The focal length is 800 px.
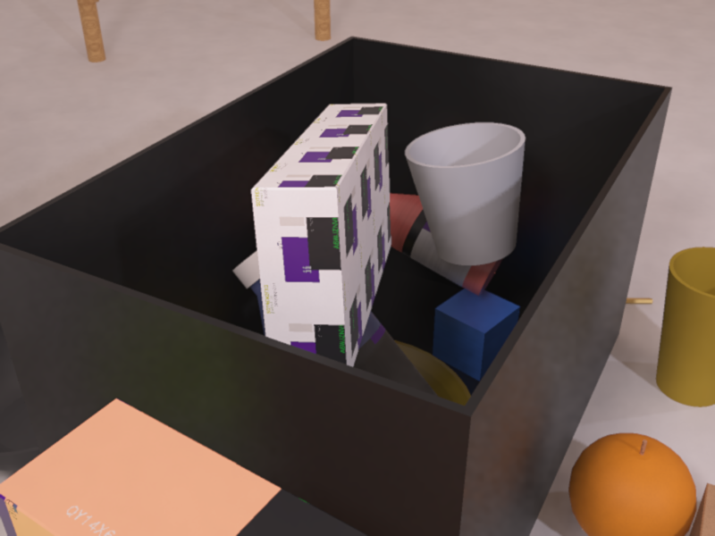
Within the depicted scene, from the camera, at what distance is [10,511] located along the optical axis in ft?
0.915

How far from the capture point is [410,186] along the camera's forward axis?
0.712 meters

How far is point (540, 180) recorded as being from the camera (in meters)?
0.648

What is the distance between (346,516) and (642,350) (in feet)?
1.307

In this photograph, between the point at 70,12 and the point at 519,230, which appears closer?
the point at 519,230

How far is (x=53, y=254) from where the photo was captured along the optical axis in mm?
435

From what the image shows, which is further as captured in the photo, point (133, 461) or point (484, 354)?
point (484, 354)

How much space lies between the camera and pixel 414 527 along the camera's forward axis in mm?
334

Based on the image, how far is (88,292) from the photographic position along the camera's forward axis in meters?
0.367

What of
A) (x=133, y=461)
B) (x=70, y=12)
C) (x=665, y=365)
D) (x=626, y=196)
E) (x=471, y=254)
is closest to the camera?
(x=133, y=461)

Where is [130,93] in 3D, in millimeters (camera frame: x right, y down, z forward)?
(-333, -256, 1177)

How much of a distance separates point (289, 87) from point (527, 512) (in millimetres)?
343

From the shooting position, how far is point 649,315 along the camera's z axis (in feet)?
2.326

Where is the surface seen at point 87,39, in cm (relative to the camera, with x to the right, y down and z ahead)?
(-43.0, -36.3, 127.6)

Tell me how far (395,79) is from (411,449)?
423 millimetres

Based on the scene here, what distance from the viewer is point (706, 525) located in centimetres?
45.5

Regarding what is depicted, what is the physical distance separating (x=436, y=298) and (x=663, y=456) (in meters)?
0.286
